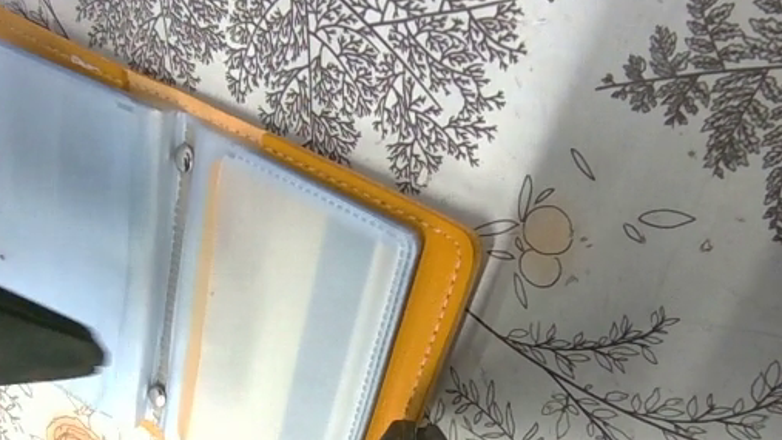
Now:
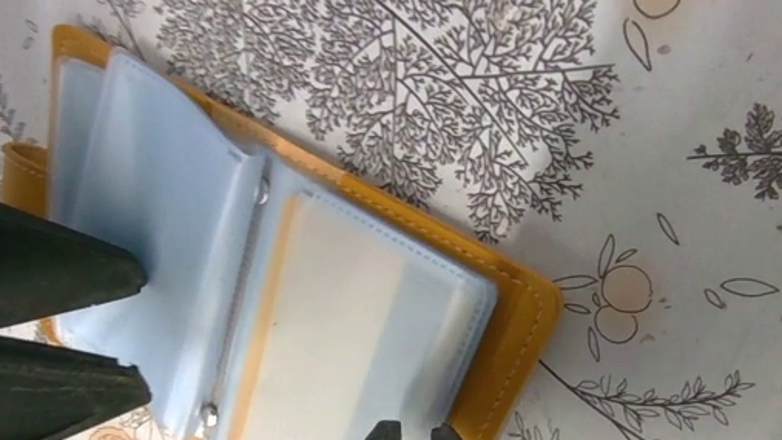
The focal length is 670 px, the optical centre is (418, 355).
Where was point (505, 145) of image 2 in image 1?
[418, 92]
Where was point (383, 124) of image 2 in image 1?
[299, 80]
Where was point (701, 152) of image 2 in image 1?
[608, 81]
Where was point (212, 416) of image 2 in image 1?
[159, 396]
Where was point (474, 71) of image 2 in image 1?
[382, 17]
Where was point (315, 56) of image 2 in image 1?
[229, 15]
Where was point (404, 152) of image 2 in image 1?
[322, 107]
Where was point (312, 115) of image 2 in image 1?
[231, 76]
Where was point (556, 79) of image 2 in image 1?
[462, 18]
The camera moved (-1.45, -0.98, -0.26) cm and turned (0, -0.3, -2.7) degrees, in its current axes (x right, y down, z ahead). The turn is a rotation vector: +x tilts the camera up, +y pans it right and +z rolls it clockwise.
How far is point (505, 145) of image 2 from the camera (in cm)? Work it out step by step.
Same point in image 1: (418, 92)
Lens distortion: small
Corrected for the turn = (418, 92) rotated by (0, 0.3, 2.7) degrees = (434, 92)
Shift in x = 434 − 505 = -71 px
Pixels from centre = 434 − 418 = 16 px
Depth = (focal length × move right − pixels from centre × move ahead) / shift = (670 × (-1.45) − 16 × (-0.26)) / (-71) = (-971.5 − (-4.16)) / (-71) = -967.34 / (-71) = 13.6 cm
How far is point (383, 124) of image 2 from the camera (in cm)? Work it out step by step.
Same point in image 1: (299, 80)
Lens distortion: small
Corrected for the turn = (299, 80) rotated by (0, 0.3, 2.7) degrees = (316, 75)
Shift in x = 316 − 383 = -67 px
Pixels from centre = 316 − 418 = -102 px
Depth = (focal length × move right − pixels from centre × move ahead) / shift = (670 × (-1.45) − (-102) × (-0.26)) / (-67) = (-971.5 − 26.52) / (-67) = -998.02 / (-67) = 14.9 cm
